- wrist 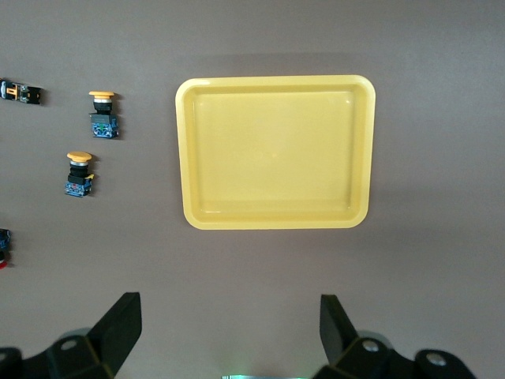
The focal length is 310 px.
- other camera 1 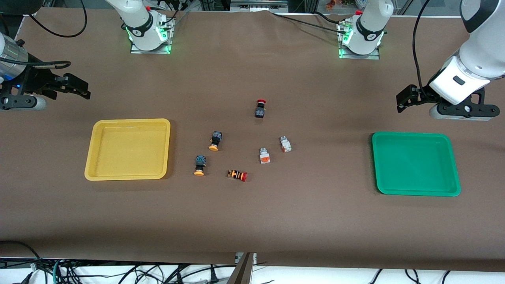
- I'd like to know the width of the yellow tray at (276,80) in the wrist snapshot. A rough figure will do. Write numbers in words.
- thirty-four centimetres
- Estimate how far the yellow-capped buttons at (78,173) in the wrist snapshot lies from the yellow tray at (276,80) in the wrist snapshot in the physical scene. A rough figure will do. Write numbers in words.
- thirty-nine centimetres
